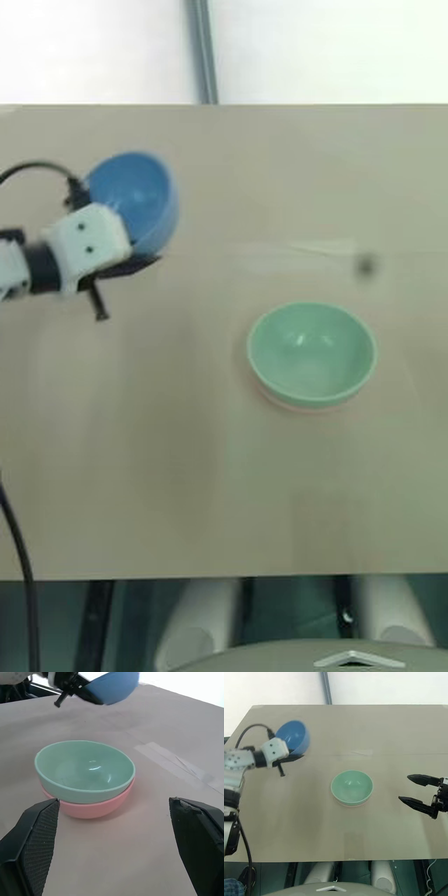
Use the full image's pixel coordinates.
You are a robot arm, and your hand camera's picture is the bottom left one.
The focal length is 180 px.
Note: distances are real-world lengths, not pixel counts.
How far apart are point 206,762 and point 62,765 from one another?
0.994 ft

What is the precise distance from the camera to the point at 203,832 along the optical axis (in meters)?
0.071

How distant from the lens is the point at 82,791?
0.208 metres

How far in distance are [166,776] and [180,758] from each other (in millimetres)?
83

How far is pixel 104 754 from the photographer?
0.311 meters

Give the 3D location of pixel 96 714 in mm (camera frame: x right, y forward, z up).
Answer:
(-48, 574, 219)

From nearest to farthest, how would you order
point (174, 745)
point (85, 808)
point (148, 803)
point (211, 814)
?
point (211, 814) < point (85, 808) < point (148, 803) < point (174, 745)

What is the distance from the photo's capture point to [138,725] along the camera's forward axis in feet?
1.764

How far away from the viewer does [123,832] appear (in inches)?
10.02

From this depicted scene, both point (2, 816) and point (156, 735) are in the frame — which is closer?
point (2, 816)

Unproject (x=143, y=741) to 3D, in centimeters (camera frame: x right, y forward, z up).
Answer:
(7.7, 46.6, 10.8)

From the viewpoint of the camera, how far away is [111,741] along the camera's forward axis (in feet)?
1.490

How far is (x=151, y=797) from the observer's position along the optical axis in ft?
1.017

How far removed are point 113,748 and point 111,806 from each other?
4.30 inches

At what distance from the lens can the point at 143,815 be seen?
279 millimetres

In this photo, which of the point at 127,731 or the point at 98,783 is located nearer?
the point at 98,783

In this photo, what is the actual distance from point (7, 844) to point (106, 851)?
0.190 m
